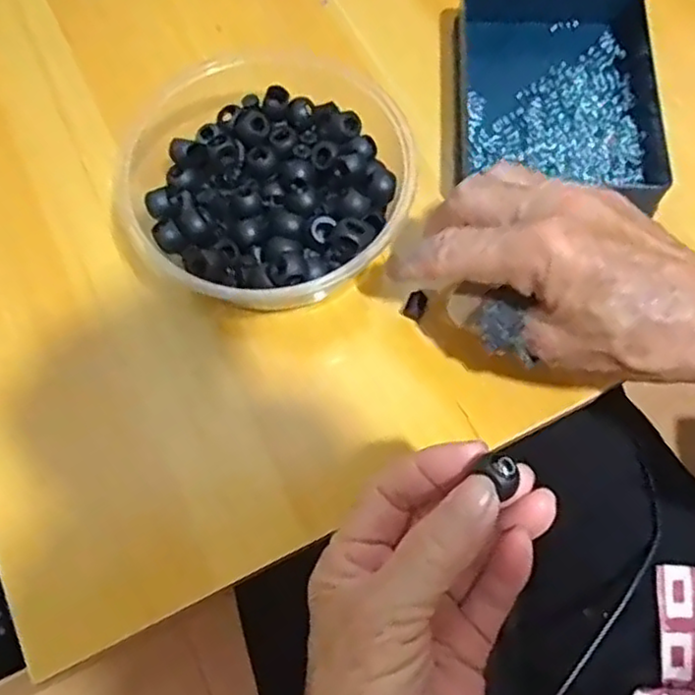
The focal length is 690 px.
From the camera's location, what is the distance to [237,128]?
14.60 inches

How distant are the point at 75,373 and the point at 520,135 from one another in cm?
28.0

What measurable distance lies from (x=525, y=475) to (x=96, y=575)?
7.82 inches

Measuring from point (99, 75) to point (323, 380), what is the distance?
0.25 metres

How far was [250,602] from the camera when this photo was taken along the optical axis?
414 millimetres

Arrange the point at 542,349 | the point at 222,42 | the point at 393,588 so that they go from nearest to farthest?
the point at 393,588 < the point at 542,349 < the point at 222,42

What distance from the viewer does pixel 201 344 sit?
36.5 cm

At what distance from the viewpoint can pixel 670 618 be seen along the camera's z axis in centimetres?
36.9

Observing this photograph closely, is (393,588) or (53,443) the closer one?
(393,588)

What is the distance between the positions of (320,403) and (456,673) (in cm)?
14.1

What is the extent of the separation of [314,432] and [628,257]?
16.7 centimetres

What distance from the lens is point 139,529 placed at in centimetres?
33.0

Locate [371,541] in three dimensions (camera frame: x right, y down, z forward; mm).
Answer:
(9, 75, 270)

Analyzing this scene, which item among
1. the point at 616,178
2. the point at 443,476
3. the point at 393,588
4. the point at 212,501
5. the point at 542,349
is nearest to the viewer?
the point at 393,588

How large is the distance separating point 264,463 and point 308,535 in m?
0.04

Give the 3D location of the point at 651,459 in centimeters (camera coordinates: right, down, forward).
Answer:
(18.1, 6.7, 41.6)

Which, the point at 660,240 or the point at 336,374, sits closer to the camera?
the point at 660,240

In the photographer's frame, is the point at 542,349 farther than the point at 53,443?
No

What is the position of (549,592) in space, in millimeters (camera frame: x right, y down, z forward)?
(124, 150, 428)

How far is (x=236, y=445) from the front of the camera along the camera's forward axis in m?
0.35

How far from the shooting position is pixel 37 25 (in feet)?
1.48

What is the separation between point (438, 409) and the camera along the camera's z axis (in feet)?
1.15

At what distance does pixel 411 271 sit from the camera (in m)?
0.32
